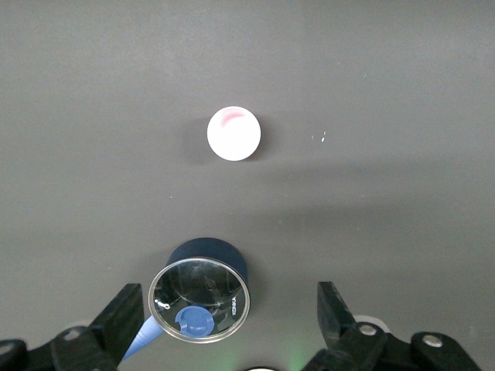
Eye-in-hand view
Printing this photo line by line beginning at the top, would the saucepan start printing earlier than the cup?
no
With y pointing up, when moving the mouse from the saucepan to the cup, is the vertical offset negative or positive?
positive
